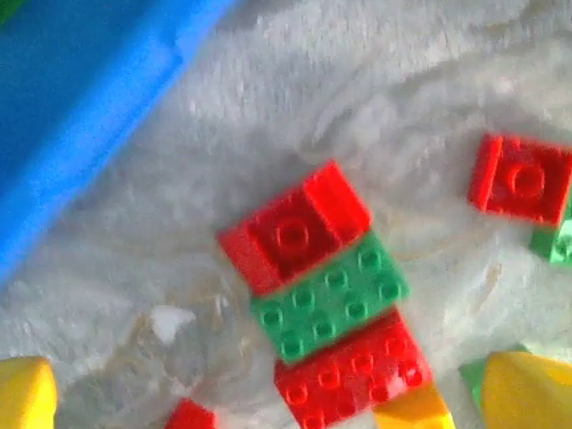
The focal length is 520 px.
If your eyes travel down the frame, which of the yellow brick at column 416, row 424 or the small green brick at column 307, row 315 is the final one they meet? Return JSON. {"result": "the yellow brick"}
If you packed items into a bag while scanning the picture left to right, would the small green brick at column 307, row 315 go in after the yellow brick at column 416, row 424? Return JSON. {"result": "no"}
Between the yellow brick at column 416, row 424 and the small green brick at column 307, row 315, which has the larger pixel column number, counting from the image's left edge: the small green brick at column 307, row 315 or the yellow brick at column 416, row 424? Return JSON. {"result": "the yellow brick"}
